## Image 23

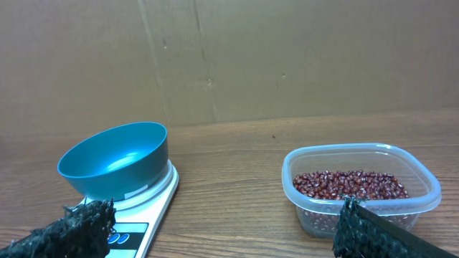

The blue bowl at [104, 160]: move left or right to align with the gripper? right
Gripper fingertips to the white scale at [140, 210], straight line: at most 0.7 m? yes
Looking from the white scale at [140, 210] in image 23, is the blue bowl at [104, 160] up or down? up
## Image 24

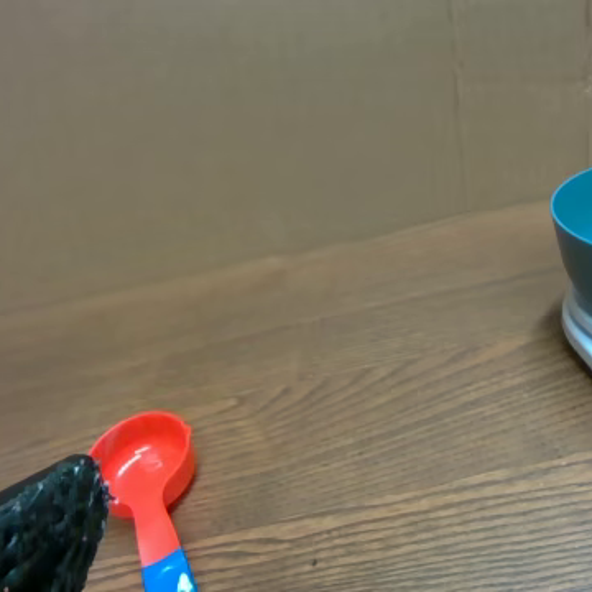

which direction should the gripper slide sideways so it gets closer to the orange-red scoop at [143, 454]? left
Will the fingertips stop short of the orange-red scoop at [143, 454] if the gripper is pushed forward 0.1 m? yes
